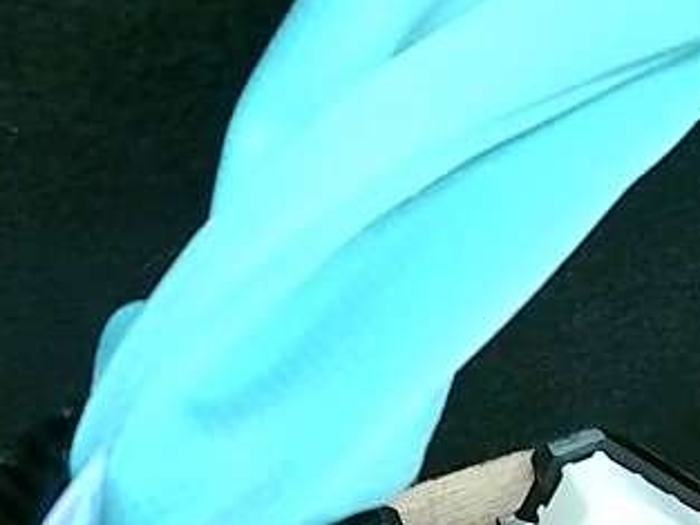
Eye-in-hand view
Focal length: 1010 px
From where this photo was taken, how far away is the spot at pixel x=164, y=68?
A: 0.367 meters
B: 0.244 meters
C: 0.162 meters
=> C: 0.162 meters
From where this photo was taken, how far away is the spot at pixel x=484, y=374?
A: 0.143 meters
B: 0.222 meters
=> B: 0.222 meters
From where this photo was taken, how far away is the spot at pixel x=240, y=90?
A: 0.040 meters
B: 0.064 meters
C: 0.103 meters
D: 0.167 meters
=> D: 0.167 meters
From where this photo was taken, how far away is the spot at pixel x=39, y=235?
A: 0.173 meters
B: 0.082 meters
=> A: 0.173 meters
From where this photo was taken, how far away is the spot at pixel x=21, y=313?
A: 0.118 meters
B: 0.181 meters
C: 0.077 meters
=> B: 0.181 meters
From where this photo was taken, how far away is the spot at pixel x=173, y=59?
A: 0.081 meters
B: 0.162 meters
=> B: 0.162 meters
